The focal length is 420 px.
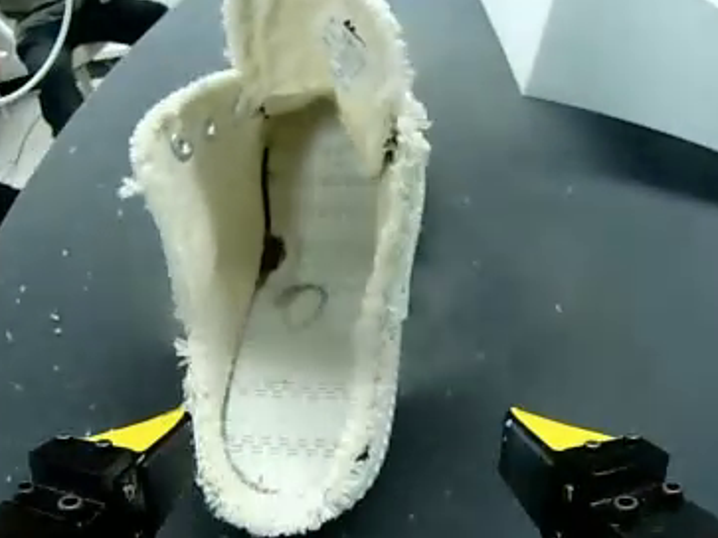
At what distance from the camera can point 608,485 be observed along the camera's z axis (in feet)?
0.211

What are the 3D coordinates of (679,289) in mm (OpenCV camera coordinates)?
(206, 13, 211)

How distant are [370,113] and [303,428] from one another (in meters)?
0.123

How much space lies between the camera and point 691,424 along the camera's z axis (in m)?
0.166

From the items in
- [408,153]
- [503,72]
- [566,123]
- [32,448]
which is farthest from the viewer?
[503,72]

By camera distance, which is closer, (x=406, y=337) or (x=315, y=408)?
(x=315, y=408)

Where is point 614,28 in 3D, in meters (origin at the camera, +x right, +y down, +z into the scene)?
(0.190, -0.178, 0.229)

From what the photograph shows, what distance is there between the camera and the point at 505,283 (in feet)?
0.686

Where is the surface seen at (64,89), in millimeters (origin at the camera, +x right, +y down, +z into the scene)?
(-881, -540, 940)

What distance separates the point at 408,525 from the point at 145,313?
0.525ft

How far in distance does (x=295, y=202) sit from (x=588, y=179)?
0.198 meters

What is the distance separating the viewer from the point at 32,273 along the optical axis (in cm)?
20.1

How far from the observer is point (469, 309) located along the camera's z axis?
201 mm

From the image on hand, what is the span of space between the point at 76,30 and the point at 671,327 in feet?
5.356

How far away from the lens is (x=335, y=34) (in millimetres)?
140

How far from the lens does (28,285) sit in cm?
19.7

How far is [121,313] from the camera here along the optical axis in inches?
7.54

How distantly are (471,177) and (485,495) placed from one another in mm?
181

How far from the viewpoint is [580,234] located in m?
0.228

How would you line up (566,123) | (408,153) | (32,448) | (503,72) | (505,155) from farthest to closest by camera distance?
(503,72)
(566,123)
(505,155)
(32,448)
(408,153)

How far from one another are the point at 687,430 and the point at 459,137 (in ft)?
0.767

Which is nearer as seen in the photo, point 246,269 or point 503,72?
point 246,269

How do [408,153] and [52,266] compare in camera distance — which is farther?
[52,266]
